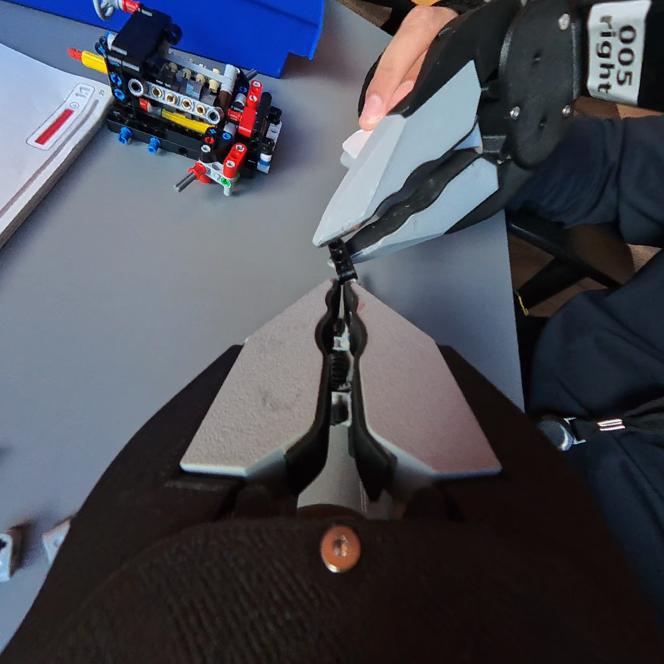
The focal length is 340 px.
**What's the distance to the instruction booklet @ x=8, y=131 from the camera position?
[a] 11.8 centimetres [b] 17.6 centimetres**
b

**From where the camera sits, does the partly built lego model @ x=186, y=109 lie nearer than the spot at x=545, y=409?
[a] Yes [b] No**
a

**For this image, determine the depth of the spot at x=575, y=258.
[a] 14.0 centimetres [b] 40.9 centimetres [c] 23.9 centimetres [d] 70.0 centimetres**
b

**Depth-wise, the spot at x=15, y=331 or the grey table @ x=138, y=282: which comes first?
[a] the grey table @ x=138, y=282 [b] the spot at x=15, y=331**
b

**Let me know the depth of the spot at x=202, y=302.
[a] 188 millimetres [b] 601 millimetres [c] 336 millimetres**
a

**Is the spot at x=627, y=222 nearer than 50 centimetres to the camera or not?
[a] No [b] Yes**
b

